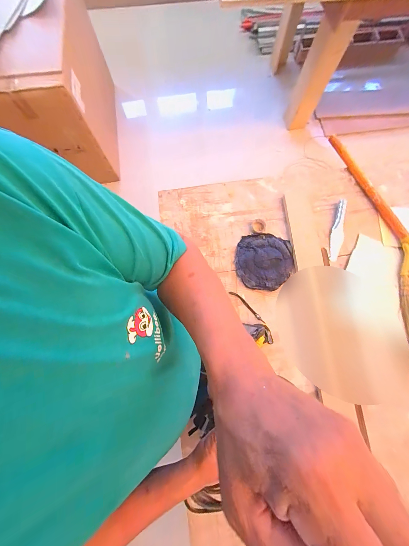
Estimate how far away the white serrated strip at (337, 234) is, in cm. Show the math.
Edge pixels: (339, 200), (335, 262)
Real size: about 18.8 cm
Size in pixels = sqrt((339 - 335)^2 + (262 - 200)^2) = 62 px
Focal length: about 210 px
Distance from the camera = focal length * real size / size in pixels = 210 * 18.8 / 62 = 63.7 cm
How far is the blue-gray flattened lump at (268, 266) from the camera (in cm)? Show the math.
Edge pixels: (234, 262), (294, 262)
Real size: about 17.7 cm
Size in pixels = 294 - 234 = 60 px
Distance from the camera = focal length * real size / size in pixels = 210 * 17.7 / 60 = 62.0 cm
